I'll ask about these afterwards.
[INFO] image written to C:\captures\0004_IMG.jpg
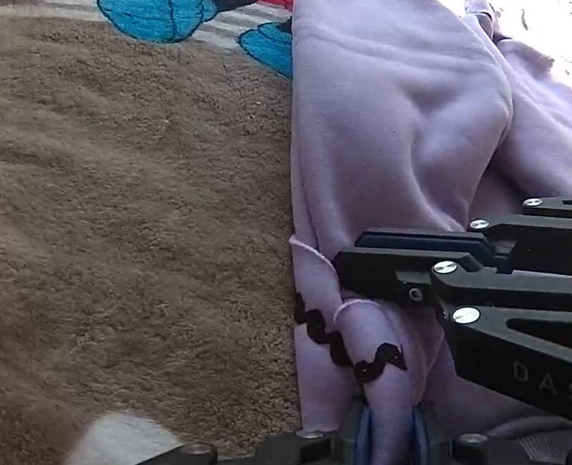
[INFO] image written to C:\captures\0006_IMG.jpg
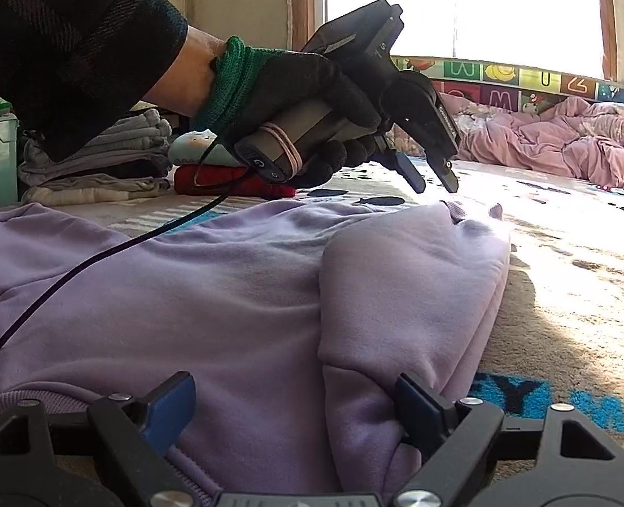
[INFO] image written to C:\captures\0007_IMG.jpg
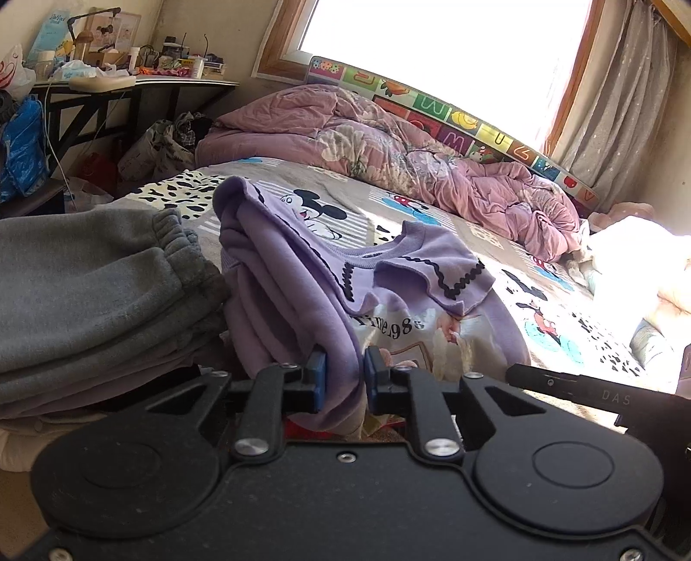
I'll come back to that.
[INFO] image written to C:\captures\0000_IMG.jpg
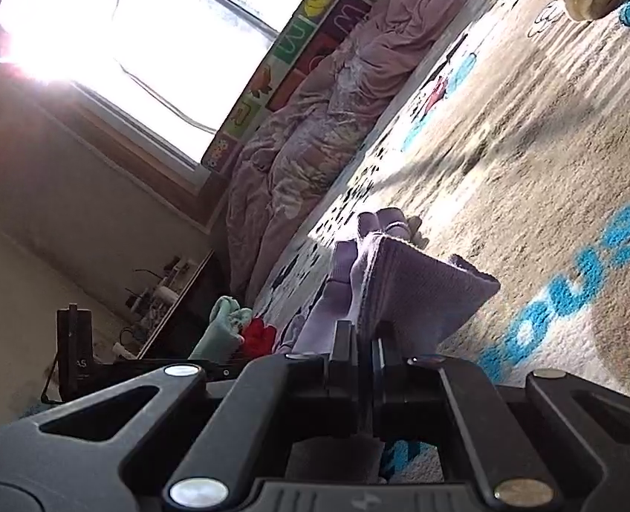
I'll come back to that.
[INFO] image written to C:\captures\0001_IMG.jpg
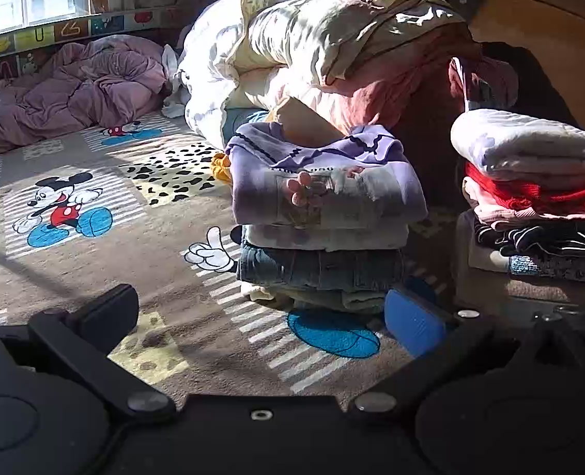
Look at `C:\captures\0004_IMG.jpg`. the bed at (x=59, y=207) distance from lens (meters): 0.181
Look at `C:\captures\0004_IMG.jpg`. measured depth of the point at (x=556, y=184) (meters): 0.241
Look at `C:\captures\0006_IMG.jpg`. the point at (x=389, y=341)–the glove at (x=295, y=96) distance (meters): 0.183
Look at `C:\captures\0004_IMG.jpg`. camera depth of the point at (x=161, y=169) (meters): 0.208
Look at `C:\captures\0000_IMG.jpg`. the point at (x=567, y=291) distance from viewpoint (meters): 0.210
